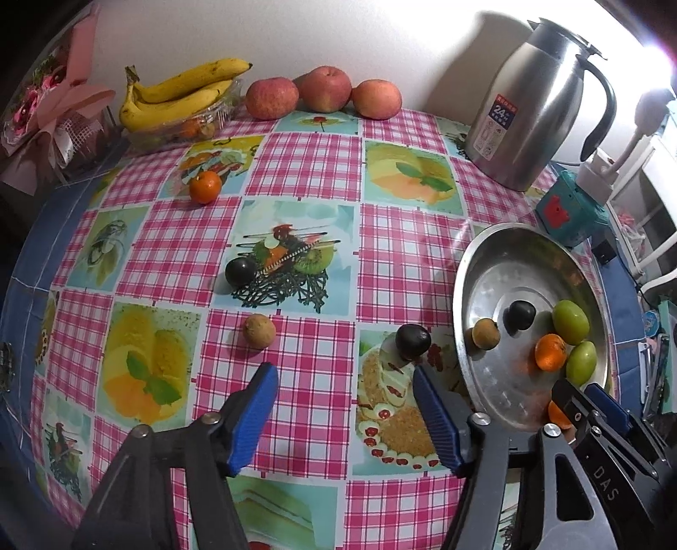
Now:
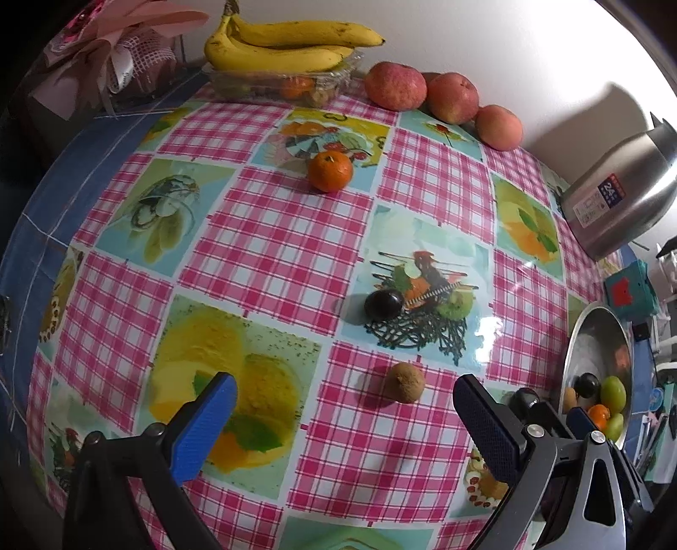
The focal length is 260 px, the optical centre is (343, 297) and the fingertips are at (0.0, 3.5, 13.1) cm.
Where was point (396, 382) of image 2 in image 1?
[246, 330]
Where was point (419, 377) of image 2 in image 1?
[263, 321]
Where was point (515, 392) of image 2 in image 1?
[396, 332]
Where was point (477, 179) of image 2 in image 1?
[345, 151]
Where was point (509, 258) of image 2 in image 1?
[381, 208]
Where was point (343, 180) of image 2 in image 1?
[212, 191]
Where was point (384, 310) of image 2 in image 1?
[238, 277]
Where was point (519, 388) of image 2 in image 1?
[401, 326]
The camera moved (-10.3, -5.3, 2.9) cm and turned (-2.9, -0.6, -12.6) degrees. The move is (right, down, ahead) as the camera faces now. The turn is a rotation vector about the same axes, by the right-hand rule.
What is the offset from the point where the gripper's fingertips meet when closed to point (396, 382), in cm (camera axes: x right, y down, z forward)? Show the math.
Same point in image 1: (246, 330)
Lens distortion: small
Corrected for the turn = (246, 330) rotated by (2.9, 0.6, 12.6) degrees = (246, 295)
Shift in x = 246 - 396 = -150 px
Pixels from centre = 246 - 343 = -97 px
Depth = (focal length * move right - pixels from centre * move ahead) / shift = (260 * (-10.3) - (-97) * 2.9) / (-150) = (-2678 - (-281.3)) / (-150) = -2396.7 / (-150) = 16.0 cm
Right of the camera ~ 3.4 cm
Down from the camera ~ 5.5 cm
From the fingertips = (right, down, depth) - fingertips = (3.4, 5.5, 16.0) - (0.0, 3.5, 13.1) = (3.4, 2.0, 2.9) cm
Would closing now pinch that exact spot? no
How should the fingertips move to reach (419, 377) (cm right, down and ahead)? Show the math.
Same point in image 1: (263, 321)
Lens distortion: small
Corrected for the turn = (263, 321) rotated by (2.9, 0.6, 12.6) degrees = (264, 290)
Shift in x = 264 - 419 = -155 px
Pixels from centre = 264 - 343 = -79 px
Depth = (focal length * move right - pixels from centre * move ahead) / shift = (260 * (-10.3) - (-79) * 2.9) / (-155) = (-2678 - (-229.1)) / (-155) = -2448.9 / (-155) = 15.8 cm
Right of the camera ~ 5.0 cm
Down from the camera ~ 5.1 cm
From the fingertips = (right, down, depth) - fingertips = (5.0, 5.1, 15.8) - (0.0, 3.5, 13.1) = (5.0, 1.6, 2.7) cm
Would closing now pinch that exact spot? no
